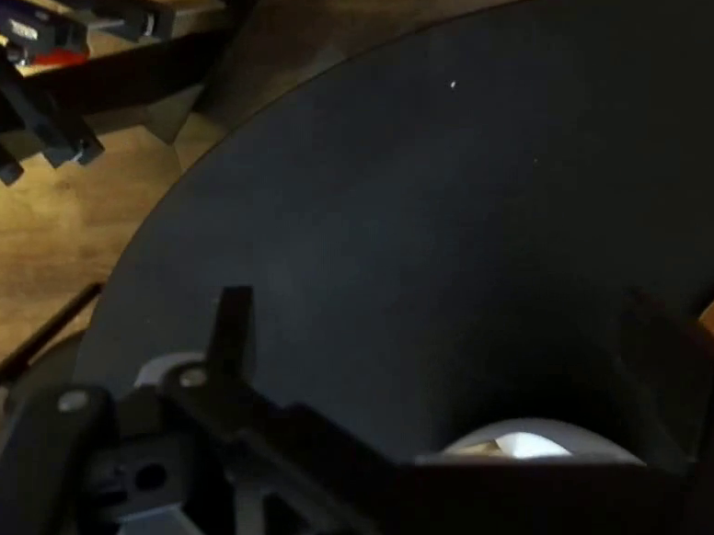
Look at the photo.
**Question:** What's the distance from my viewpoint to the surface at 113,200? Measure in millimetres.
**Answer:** approx. 1455 mm

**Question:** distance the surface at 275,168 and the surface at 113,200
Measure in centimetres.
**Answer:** approx. 103.4 cm

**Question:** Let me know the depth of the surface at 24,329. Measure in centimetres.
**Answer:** approx. 163.5 cm

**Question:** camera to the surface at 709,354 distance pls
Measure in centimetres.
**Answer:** approx. 13.1 cm

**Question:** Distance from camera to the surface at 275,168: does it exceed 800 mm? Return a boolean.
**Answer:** false

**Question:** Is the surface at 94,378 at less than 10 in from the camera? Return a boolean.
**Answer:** false

